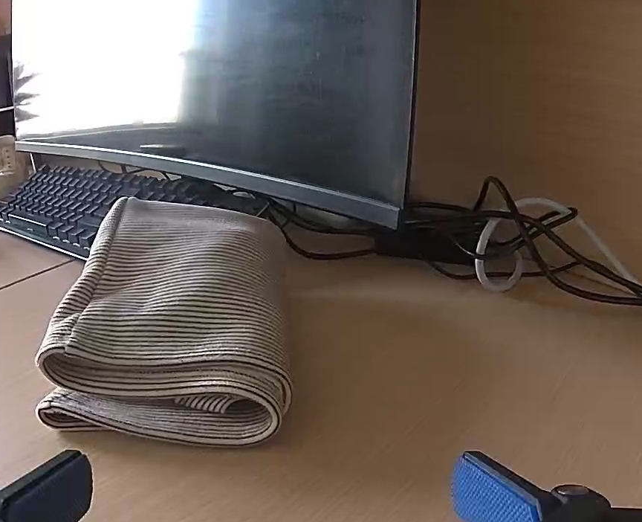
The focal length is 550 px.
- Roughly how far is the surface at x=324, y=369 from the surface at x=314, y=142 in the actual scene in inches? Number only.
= 6.9
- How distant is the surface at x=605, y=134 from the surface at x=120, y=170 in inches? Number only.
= 24.1
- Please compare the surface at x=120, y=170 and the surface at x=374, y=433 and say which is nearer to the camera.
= surface at x=374, y=433
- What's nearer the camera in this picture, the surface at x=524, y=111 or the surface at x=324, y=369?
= surface at x=324, y=369
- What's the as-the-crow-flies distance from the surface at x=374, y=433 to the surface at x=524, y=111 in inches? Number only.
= 13.4
